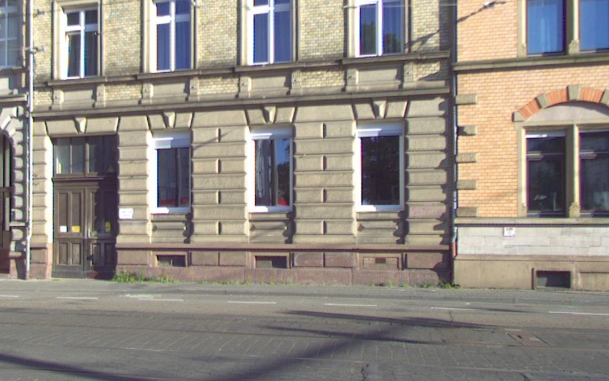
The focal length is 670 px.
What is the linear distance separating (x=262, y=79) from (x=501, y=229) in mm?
6535

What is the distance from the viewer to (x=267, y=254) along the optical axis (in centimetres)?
1688

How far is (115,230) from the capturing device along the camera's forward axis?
1758cm

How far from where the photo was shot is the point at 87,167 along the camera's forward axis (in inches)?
700

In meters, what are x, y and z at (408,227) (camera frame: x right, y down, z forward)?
(2.34, 0.86, 16.58)

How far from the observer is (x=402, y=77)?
1685 centimetres

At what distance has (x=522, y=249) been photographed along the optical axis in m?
16.2

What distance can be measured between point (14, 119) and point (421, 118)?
424 inches

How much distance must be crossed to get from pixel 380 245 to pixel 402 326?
20.2ft

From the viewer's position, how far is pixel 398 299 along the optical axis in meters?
15.0

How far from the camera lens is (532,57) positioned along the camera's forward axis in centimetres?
1646

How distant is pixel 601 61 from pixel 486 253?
4.65 metres

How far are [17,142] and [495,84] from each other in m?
12.2

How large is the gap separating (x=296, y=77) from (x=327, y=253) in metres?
4.28

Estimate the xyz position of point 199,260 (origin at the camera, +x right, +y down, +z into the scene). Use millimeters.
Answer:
(-2685, 1746, 16989)

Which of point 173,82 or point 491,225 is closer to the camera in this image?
point 491,225

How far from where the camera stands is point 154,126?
1731 cm

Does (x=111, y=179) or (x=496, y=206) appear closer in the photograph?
(x=496, y=206)

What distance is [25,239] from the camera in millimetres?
17390

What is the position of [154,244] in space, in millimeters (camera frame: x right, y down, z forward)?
(-3870, 1366, 17108)
